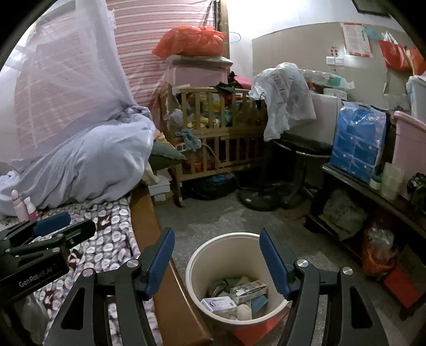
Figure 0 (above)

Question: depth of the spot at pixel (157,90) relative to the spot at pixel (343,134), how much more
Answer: roughly 70.6 cm

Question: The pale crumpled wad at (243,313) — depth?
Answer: roughly 36.7 cm

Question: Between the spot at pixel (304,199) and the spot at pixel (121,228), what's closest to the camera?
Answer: the spot at pixel (121,228)

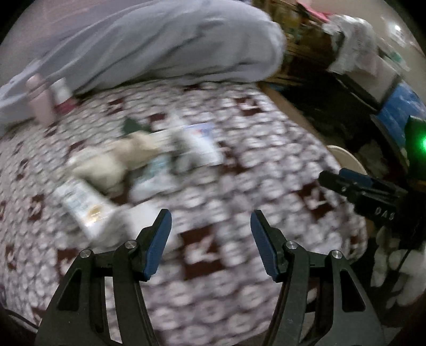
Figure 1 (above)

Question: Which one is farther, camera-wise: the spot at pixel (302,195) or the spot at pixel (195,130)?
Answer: the spot at pixel (195,130)

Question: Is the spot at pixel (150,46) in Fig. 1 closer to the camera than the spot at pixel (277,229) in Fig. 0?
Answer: yes

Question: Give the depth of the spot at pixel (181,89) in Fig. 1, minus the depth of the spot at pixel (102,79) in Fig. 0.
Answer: -9.1 cm

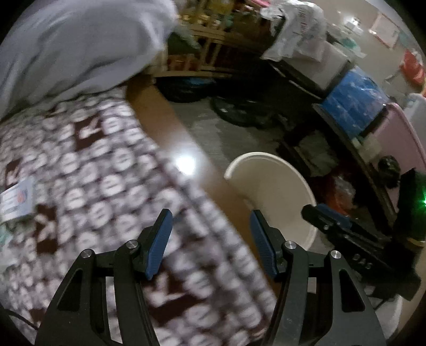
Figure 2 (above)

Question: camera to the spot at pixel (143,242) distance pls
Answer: roughly 8.0 cm

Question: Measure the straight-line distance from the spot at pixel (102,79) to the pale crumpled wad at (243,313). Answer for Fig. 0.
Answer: roughly 94.7 cm

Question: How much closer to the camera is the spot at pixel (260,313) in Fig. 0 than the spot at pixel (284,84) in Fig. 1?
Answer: 60.1 cm

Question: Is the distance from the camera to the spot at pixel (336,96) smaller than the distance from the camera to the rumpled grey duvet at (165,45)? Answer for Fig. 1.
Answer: no

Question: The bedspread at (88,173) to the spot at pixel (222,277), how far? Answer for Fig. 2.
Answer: roughly 17.9 cm

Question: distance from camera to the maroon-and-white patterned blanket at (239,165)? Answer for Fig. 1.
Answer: roughly 22.6 cm

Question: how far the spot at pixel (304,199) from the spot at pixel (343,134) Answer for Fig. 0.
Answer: roughly 71.1 cm

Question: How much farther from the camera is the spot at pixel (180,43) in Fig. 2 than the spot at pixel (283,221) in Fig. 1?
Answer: 11.2 cm

